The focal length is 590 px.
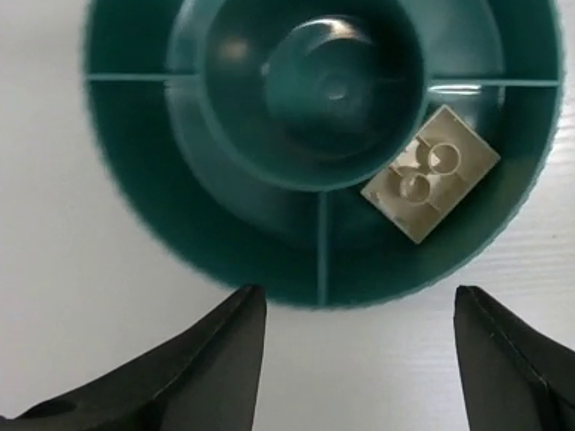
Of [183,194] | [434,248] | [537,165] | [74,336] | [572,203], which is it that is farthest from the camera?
[74,336]

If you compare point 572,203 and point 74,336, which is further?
point 74,336

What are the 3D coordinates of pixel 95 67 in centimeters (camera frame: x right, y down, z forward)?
(-6.0, -4.7, 19.3)

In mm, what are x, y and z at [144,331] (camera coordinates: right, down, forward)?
(-71, 58, 305)

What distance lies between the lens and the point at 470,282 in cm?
27.7

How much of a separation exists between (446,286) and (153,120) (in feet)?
0.51

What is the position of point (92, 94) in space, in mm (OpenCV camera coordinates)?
(-60, -38, 193)

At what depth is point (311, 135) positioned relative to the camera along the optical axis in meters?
0.24

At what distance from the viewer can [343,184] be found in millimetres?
161

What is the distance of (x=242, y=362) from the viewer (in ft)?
0.40

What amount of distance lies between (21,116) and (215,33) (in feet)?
0.54

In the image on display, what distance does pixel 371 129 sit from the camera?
238mm

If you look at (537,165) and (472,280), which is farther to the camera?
(472,280)

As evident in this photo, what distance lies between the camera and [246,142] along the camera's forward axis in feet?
0.59

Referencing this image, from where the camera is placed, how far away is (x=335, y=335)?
11.49 inches

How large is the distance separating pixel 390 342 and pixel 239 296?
0.17 meters

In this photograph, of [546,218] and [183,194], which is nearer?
[183,194]

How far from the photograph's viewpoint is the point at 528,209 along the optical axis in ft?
0.87

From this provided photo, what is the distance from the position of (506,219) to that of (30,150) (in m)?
0.23

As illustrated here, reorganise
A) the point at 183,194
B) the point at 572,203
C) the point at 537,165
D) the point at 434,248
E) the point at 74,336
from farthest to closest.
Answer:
the point at 74,336 → the point at 572,203 → the point at 183,194 → the point at 434,248 → the point at 537,165

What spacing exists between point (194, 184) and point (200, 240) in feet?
0.13

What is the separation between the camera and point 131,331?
0.31m
